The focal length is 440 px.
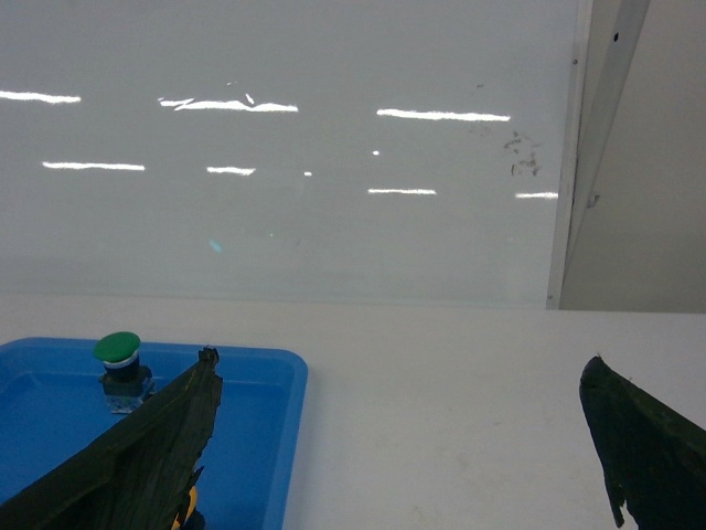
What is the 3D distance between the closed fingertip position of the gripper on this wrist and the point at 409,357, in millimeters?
427

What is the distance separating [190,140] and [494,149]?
405 mm

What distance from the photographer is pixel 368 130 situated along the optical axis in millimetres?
580

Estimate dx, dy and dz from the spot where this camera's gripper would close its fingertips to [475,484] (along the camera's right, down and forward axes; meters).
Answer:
(0.090, 0.155, 0.279)

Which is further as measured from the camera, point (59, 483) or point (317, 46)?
point (317, 46)

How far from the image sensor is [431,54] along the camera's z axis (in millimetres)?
560

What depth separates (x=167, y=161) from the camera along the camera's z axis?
58.3cm

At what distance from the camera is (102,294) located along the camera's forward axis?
62.6cm

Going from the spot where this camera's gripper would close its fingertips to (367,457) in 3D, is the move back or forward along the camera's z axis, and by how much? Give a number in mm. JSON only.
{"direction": "forward", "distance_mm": 297}

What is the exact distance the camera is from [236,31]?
544 millimetres

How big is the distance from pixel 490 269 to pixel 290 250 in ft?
0.930

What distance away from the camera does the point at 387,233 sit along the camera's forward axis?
613 mm

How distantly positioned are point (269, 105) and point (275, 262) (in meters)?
0.208

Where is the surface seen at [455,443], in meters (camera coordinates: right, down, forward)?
(0.088, 0.156, 0.417)

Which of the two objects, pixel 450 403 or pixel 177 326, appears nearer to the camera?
pixel 450 403

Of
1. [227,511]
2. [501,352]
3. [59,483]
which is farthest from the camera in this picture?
[501,352]

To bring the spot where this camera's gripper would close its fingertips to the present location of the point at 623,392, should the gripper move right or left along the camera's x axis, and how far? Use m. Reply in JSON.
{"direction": "right", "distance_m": 0.043}

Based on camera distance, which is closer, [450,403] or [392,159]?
[450,403]

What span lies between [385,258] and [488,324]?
0.164m

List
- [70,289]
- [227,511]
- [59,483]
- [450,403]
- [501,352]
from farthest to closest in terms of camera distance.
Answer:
[70,289] > [501,352] > [450,403] > [227,511] > [59,483]

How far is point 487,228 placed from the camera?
2.021ft

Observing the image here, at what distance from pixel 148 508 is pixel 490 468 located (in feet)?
1.241

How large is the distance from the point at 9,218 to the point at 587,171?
78.7 centimetres

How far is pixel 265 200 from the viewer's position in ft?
1.960

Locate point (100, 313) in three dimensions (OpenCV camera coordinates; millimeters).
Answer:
(-337, 45, 569)

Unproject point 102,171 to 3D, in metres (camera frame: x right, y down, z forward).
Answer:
(-0.346, -0.142, 0.585)

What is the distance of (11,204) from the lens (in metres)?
0.596
